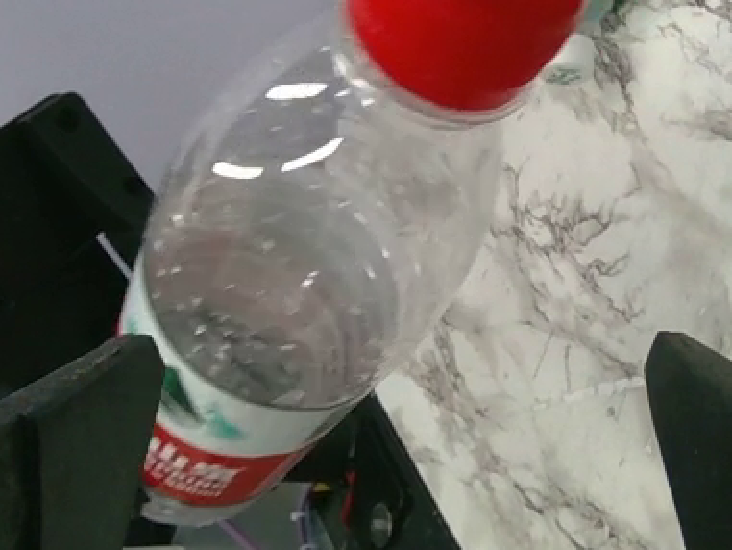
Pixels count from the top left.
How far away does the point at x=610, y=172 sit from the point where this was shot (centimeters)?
It's 44.4 cm away.
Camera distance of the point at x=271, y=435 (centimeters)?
18.8 cm or so.
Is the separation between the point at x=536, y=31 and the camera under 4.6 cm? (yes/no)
no
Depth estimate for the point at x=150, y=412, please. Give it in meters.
The depth is 0.150 m.
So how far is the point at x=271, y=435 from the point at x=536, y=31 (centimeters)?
Straight line: 11.5 cm.
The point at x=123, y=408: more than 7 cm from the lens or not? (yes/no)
yes
